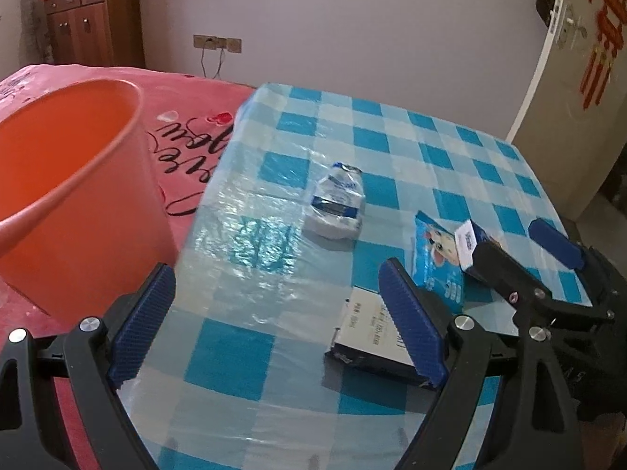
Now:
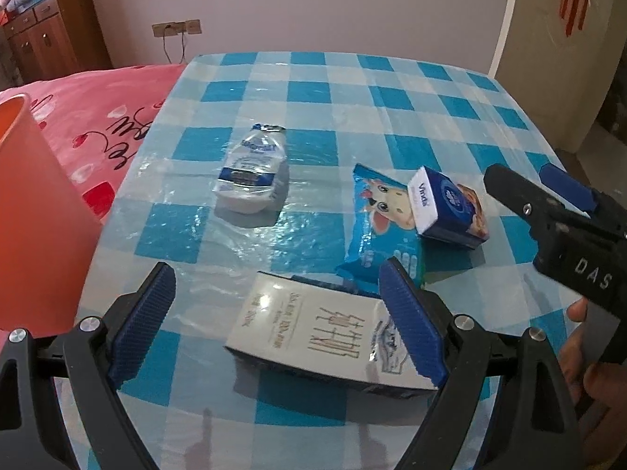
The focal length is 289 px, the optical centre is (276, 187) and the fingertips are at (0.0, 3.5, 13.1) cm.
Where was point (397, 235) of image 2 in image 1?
[449, 269]
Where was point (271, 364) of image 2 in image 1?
[369, 358]
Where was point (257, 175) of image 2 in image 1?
[344, 207]
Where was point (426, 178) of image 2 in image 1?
[471, 228]
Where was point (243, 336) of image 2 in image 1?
[350, 334]
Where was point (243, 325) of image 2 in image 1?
[349, 326]
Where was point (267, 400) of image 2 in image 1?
[349, 394]
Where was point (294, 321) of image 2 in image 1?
[385, 325]
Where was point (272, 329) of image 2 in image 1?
[371, 330]
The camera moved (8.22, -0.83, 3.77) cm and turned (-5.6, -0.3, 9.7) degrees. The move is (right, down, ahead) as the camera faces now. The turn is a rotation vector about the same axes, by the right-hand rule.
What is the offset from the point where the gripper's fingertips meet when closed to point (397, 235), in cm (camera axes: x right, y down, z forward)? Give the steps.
In image 1: (449, 269)
Lens distortion: too large to triangulate
Depth ≈ 18.9 cm
Right of the camera ≈ 8.5 cm
Down from the camera ≈ 3.4 cm
Offset = (right, down, depth) - fingertips = (8.5, 3.4, 18.9) - (0.0, 3.5, 13.1) = (8.5, -0.1, 5.8) cm
Is that point where the fingertips would close? no
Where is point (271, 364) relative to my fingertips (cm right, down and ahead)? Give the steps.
In image 1: (369, 358)
Lens distortion: too large to triangulate
Depth ≈ 13.6 cm
Right of the camera ≈ -0.3 cm
Down from the camera ≈ 9.6 cm
Offset = (right, down, depth) - fingertips = (-0.3, 9.6, 13.6) - (0.0, 3.5, 13.1) = (-0.3, 6.1, 0.5) cm
Is that point where the fingertips would close? no
